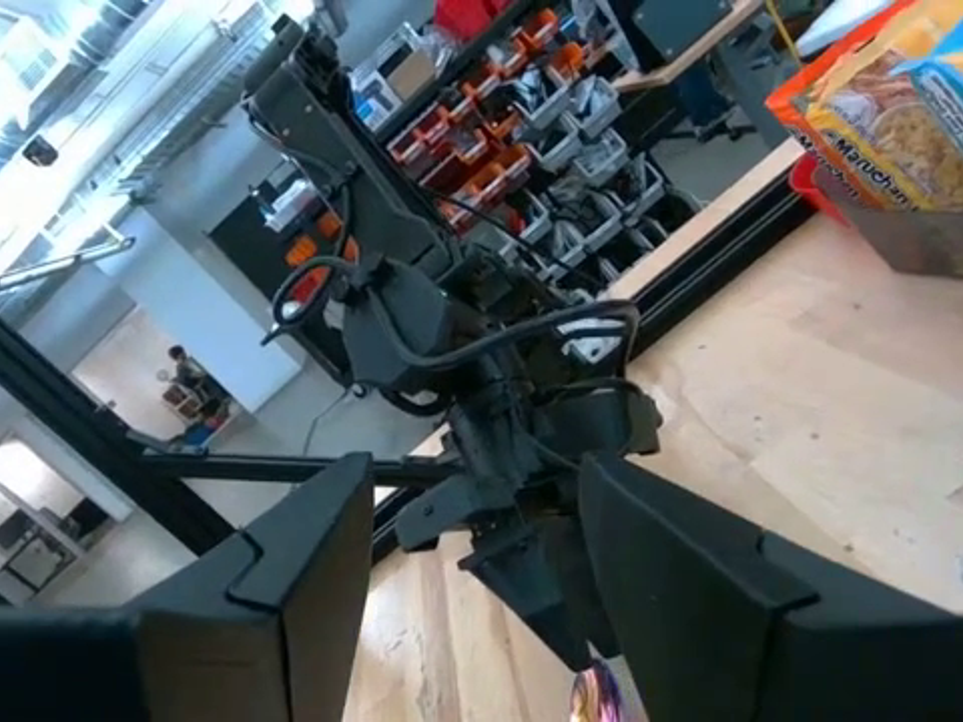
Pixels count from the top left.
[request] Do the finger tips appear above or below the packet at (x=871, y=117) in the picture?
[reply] In the picture, the finger tips are below the packet at (x=871, y=117).
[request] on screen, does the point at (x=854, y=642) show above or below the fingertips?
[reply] In the shot, the point at (x=854, y=642) is below the fingertips.
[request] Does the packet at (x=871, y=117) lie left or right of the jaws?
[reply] Hmm, right.
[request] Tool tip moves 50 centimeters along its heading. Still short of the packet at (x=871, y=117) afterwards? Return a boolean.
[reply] false
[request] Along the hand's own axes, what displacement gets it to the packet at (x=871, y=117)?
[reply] Move the gripper 25.6 centimeters to the right, 6.0 centimeters up and 30.5 centimeters forward.
